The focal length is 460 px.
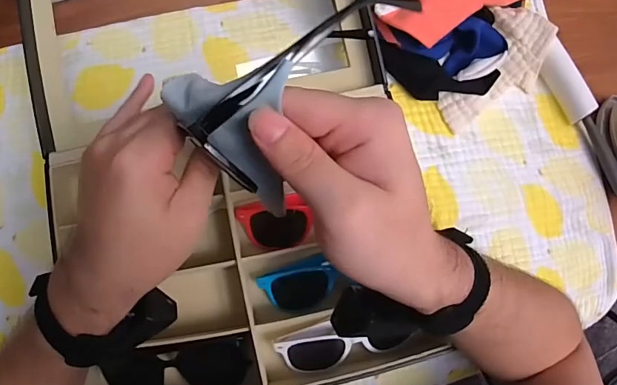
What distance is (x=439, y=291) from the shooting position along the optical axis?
0.231m

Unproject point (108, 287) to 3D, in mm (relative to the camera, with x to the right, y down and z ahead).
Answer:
(-111, 56, 236)

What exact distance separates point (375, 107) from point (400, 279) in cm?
8.3

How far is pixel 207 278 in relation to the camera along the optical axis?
1.330ft

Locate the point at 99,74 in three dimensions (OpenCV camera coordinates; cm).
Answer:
(-22.6, -12.8, 44.8)

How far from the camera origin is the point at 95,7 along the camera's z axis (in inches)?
18.69

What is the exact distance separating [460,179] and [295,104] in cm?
30.3

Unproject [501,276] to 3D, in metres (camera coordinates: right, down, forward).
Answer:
(0.125, 0.055, 0.273)

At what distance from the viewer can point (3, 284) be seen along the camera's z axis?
1.253 feet

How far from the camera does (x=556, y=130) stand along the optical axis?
477 mm

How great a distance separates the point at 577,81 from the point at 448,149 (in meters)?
0.190

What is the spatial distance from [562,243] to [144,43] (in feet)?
1.694

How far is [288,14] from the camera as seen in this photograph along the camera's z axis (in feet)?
1.566

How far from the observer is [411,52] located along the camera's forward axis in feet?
1.465

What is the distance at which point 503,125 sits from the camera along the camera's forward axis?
47.4 cm

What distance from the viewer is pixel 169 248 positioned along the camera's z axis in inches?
9.40
